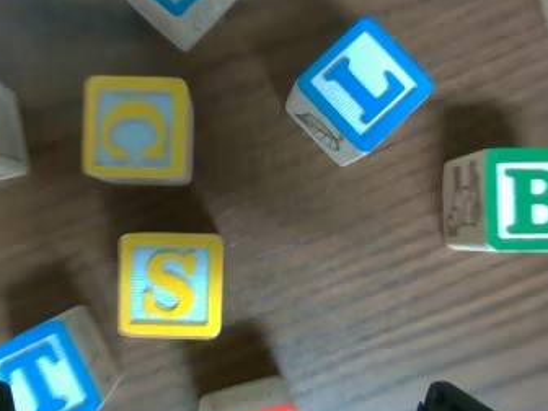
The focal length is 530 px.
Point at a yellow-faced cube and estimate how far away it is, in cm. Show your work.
Location: (170, 276)
Edge pixels: (171, 234), (171, 338)
Size in the image = 338 - 234 = 104 px
Physical size ~ 3.1 cm
Distance from the camera = focal length * physical size / size in the image = 530 * 3.1 / 104 = 15.8 cm
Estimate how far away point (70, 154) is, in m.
0.19
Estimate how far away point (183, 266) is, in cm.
15.5
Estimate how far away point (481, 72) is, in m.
0.18
